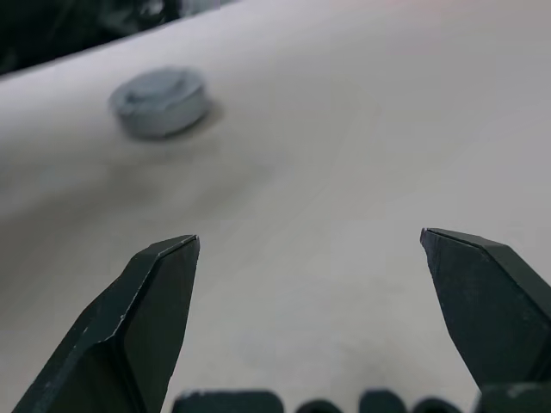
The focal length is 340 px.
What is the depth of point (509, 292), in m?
0.07
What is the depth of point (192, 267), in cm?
9.8
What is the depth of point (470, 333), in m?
0.08
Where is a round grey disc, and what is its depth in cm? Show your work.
Pixel: (164, 101)
Endpoints: (119, 117), (204, 86)
Span in the image = sqrt((204 - 119)^2 + (117 - 86)^2) = 90 px
Actual span ≈ 7.9 cm
Distance = focal length * actual span / span in the image = 340 * 7.9 / 90 = 29.8 cm
